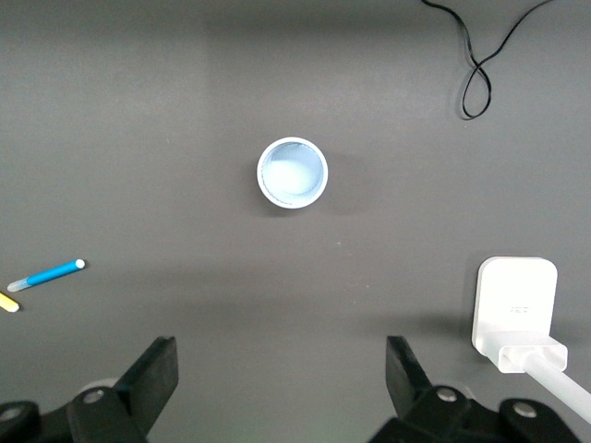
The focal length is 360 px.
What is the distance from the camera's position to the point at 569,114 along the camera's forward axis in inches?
20.95

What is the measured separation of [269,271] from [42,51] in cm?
47.7

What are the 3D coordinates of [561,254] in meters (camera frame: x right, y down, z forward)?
(0.425, 0.051, 0.571)

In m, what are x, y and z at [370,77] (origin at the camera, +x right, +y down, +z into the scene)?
(0.108, -0.215, 0.528)

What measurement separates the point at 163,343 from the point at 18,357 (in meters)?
0.672

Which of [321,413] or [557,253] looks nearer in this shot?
[557,253]

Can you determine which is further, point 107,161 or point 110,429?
point 107,161

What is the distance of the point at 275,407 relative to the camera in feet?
2.064

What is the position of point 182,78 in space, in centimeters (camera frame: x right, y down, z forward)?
(-17.3, -21.6, 53.2)

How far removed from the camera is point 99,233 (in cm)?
57.8

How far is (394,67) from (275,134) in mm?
201

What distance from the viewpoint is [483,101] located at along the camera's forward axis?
0.531m

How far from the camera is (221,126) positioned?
54.4 centimetres

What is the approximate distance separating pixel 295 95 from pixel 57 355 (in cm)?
59.9

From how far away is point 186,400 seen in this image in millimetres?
629

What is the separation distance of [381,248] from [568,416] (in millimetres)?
457

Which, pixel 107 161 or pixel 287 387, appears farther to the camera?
pixel 287 387

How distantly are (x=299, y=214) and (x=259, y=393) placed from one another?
0.326m

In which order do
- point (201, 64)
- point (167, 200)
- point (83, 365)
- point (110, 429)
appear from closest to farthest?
point (110, 429) < point (201, 64) < point (167, 200) < point (83, 365)

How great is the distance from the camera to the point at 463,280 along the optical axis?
0.581 metres

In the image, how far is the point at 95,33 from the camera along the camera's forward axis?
0.523 m

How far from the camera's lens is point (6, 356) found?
0.619 meters

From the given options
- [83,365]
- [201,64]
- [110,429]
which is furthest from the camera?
[83,365]
